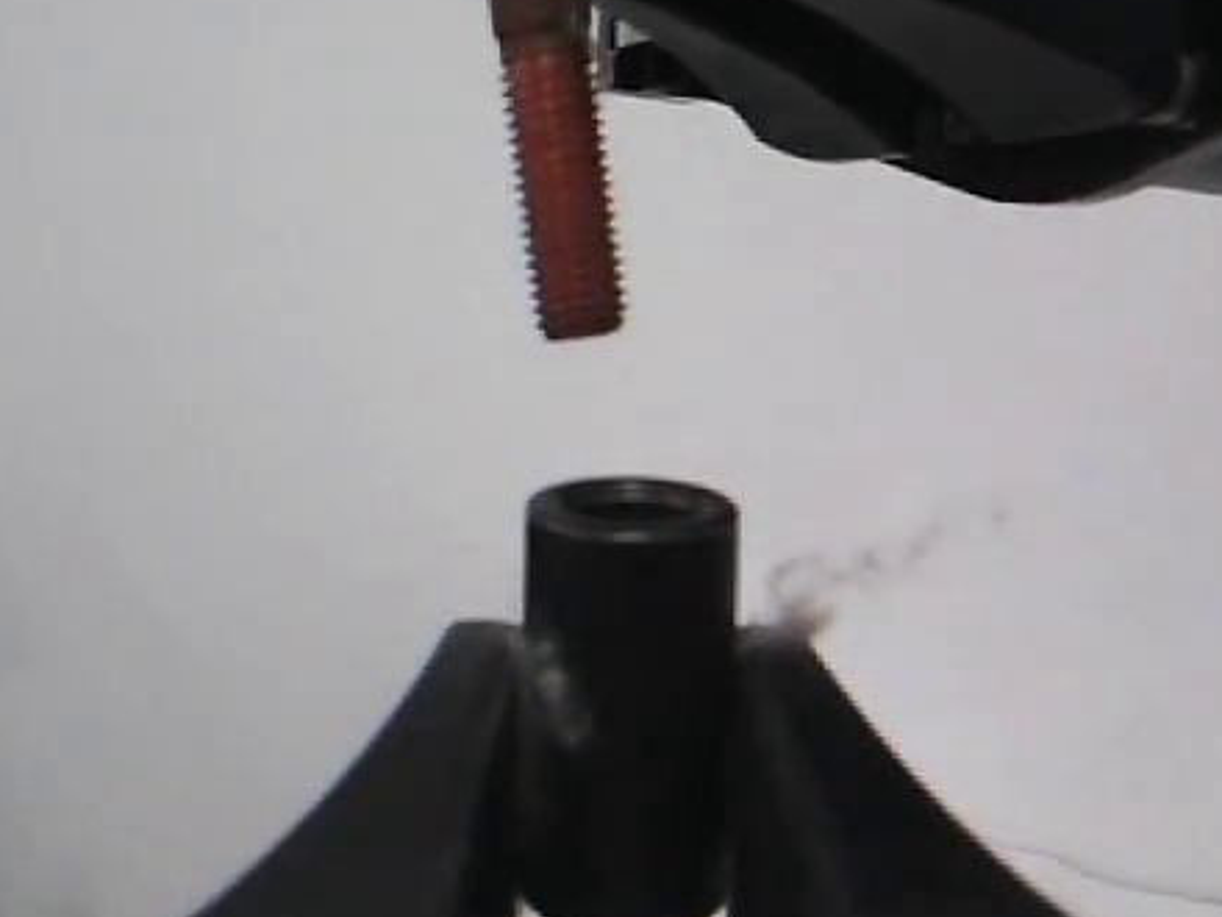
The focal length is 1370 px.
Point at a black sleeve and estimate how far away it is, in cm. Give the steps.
Location: (634, 573)
Endpoints: (526, 704), (731, 710)
Apparent size = √((731 − 526)² + (710 − 704)²) = 205 px
True size ≈ 1.6 cm
Distance from the camera = focal length × true size / apparent size = 1370 × 1.6 / 205 = 10.7 cm
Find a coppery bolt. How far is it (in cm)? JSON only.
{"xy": [567, 195], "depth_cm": 12.6}
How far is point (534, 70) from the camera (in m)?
0.125
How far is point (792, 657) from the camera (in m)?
0.110
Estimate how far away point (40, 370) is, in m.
1.014
